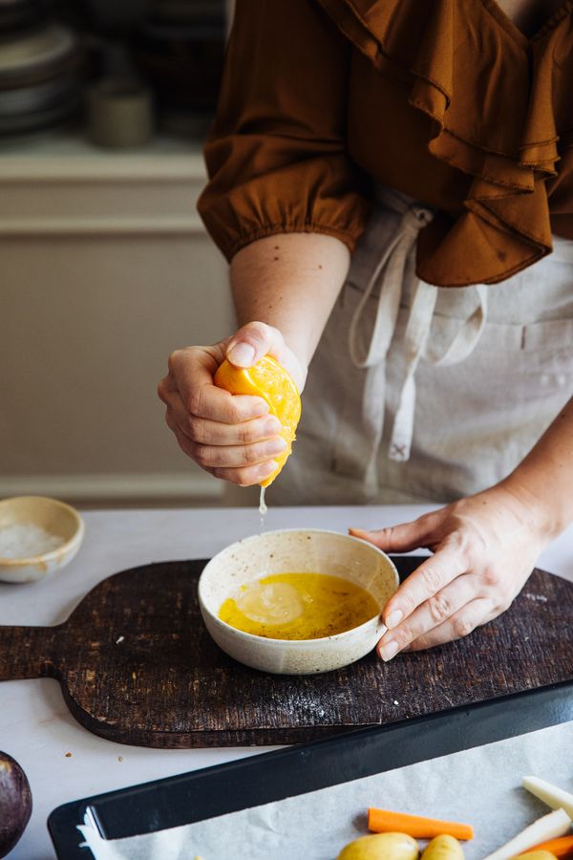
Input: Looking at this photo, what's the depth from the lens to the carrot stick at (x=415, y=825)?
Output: 95.9 centimeters
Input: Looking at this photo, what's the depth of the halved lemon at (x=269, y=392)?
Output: 103.7 centimeters
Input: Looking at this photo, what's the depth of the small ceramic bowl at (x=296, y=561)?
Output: 117.8 centimeters
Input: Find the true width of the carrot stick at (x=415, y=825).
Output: 1.4 centimeters
